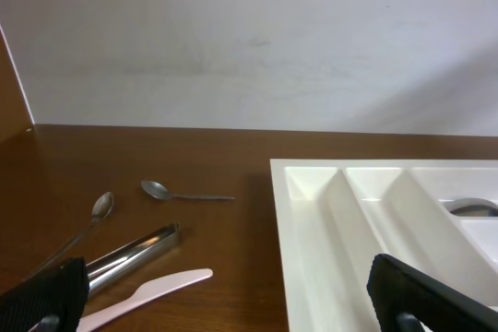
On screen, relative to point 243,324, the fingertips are higher.
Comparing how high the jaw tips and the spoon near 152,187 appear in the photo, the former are lower.
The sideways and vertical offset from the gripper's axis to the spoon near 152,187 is 11.0 cm to the left and 14.0 cm down.
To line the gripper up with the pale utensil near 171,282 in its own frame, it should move 5.8 cm to the left and 16.1 cm down.
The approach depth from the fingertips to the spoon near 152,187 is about 29.5 cm.
